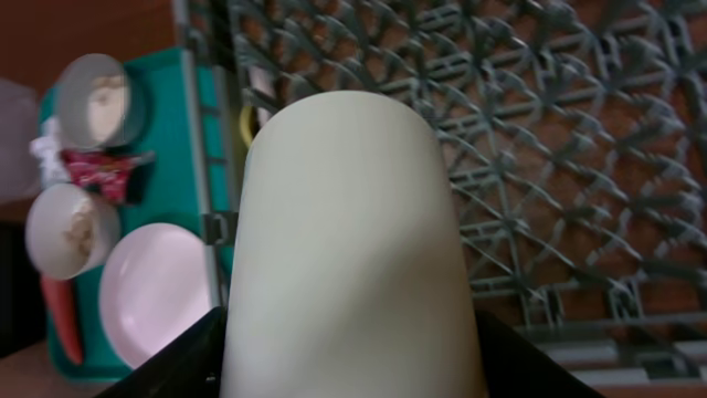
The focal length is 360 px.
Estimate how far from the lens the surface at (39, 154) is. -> About 49.8 cm.
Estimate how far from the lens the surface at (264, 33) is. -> About 41.7 cm.
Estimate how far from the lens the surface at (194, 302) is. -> About 43.3 cm.
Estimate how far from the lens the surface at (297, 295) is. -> About 7.2 cm.
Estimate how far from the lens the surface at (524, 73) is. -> About 34.1 cm.
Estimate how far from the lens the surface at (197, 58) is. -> About 35.2 cm.
